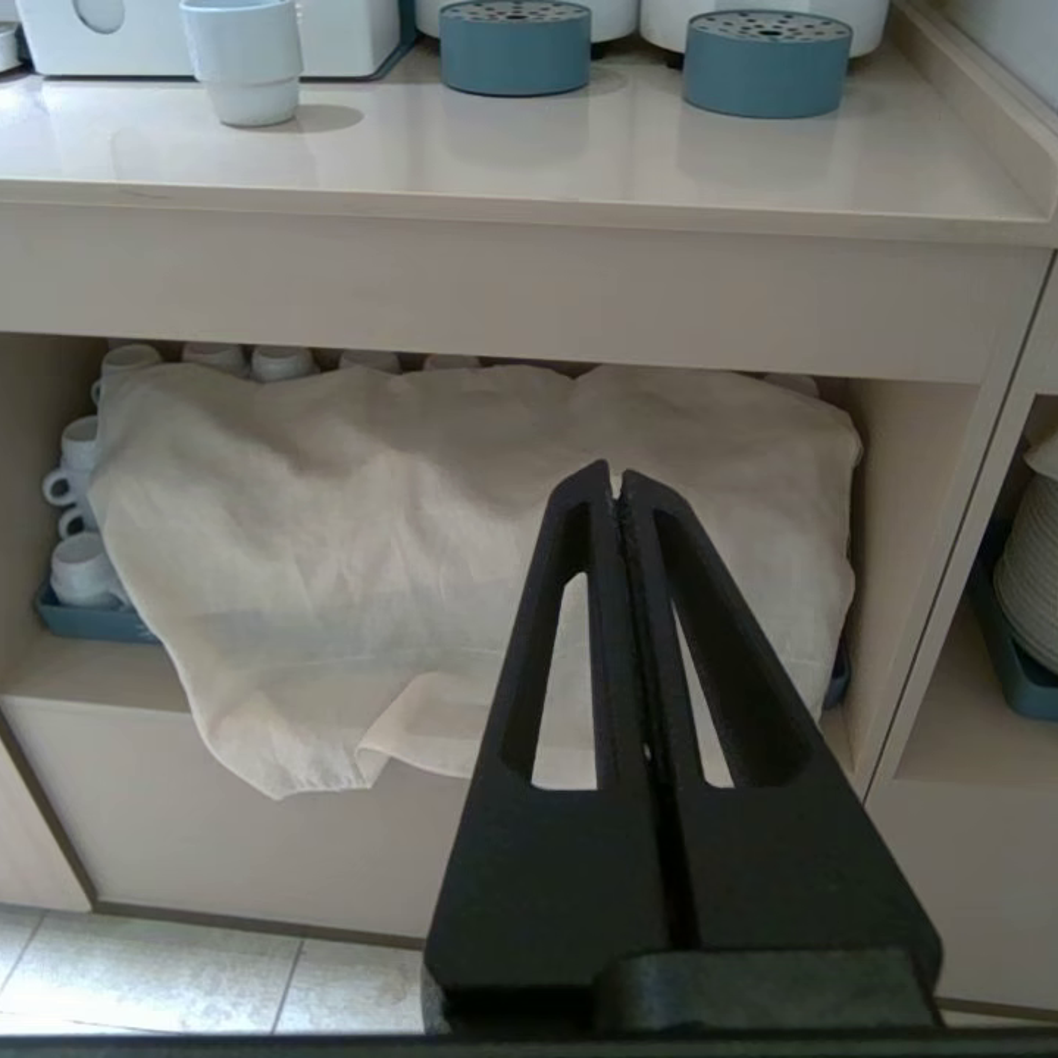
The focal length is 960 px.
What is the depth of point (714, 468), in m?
0.860
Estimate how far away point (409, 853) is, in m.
1.017
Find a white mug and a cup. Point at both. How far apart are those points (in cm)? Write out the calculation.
White mug: pixel (84, 578), depth ≈ 96.7 cm
Cup: pixel (254, 90), depth ≈ 66.9 cm
Difference across the image ≈ 43.8 cm
Depth difference = 96.7 - 66.9 = 29.8 cm
Total distance = sqrt(difference across the image^2 + depth difference^2) = sqrt(43.8^2 + 29.8^2) = 53.0 cm
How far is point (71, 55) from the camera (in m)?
0.786
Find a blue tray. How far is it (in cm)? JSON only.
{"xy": [1032, 685], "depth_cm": 89.2}
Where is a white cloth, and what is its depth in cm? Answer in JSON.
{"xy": [319, 504], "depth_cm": 89.0}
